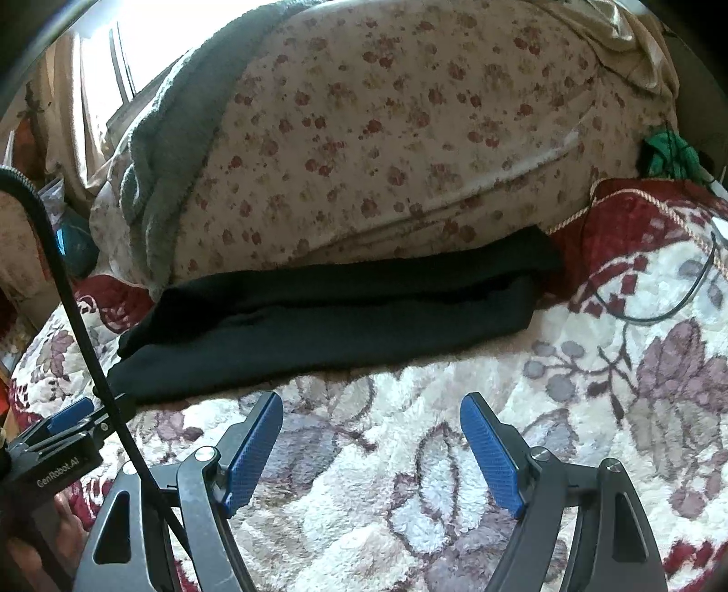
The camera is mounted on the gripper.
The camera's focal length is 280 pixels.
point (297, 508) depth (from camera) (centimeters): 15.3
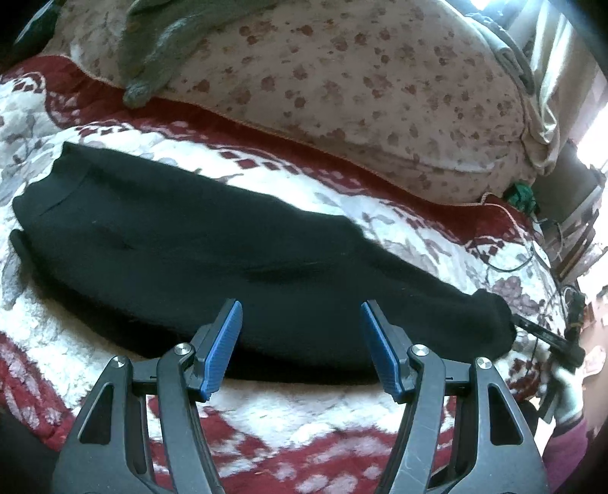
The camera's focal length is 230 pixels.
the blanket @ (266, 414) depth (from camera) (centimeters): 12.4
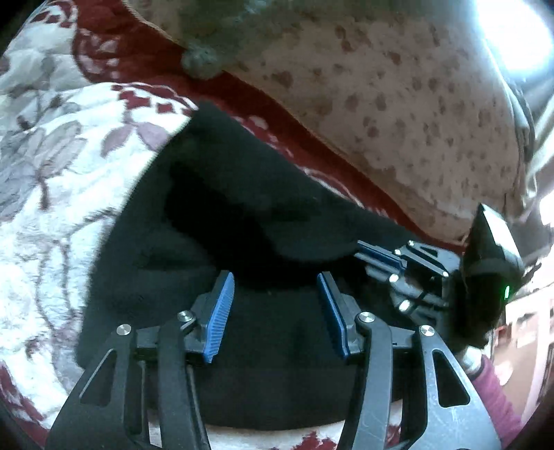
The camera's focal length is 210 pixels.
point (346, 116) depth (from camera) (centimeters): 30.2
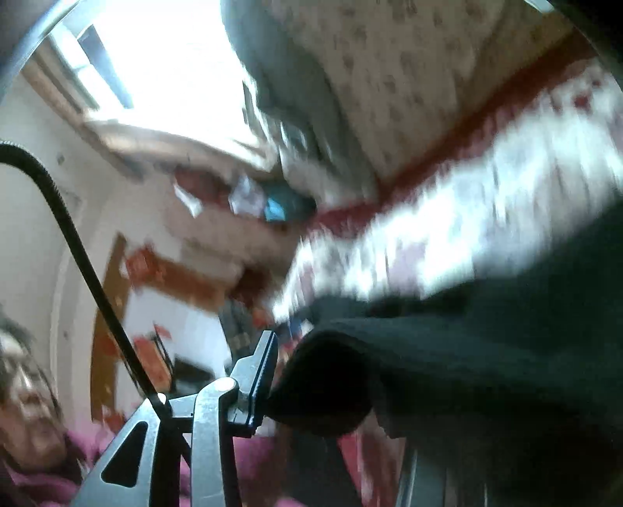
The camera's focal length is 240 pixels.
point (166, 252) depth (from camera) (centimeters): 204.6
